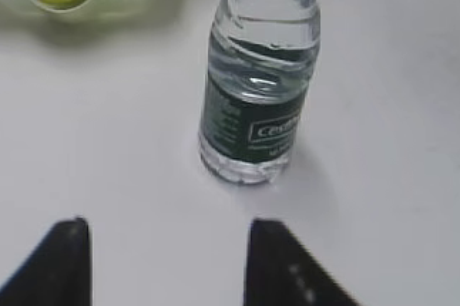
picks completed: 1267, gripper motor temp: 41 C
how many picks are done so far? 1267 picks have been completed.
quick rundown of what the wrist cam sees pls A clear plastic bottle with a dark green label stands on a plain whitish surface. Two dark gripper fingers show at the bottom edge, and part of a clear, greenish-yellow item is cut off at the top left.
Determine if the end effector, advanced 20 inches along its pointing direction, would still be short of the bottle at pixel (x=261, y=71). no
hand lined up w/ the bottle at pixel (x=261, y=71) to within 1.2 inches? no
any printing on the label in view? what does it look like pale lettering, with one word in a box
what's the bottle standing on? a plain white surface
